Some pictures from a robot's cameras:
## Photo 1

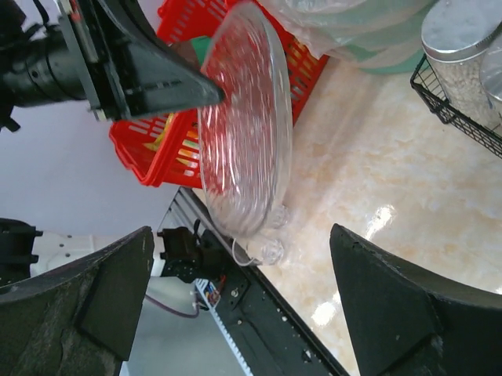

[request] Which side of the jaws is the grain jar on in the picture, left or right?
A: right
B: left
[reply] A
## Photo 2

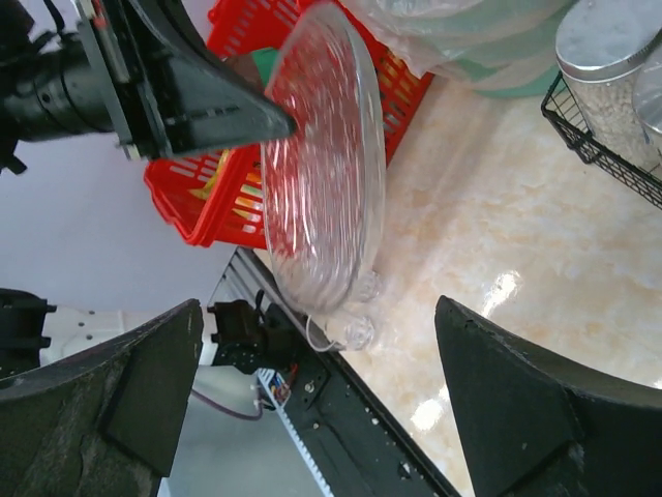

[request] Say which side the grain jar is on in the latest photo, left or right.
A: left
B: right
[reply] B
